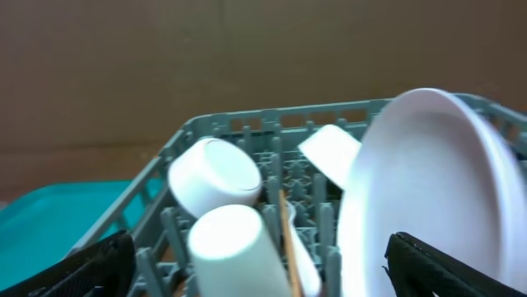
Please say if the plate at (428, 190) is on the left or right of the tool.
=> Right.
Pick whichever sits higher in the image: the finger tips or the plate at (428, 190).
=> The plate at (428, 190).
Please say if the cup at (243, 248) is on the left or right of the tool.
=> Left.
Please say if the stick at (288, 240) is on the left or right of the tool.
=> Right.
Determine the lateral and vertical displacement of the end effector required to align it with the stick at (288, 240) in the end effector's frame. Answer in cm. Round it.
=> Right 3 cm, down 13 cm.
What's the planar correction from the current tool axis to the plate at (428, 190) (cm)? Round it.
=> Right 12 cm, down 4 cm.
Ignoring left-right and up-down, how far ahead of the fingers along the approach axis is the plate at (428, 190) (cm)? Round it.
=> 9 cm.
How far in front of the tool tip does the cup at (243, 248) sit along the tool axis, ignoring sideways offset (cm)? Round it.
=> 6 cm.
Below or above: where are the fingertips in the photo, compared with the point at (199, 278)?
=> Above.
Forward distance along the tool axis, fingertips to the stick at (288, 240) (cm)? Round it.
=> 14 cm.
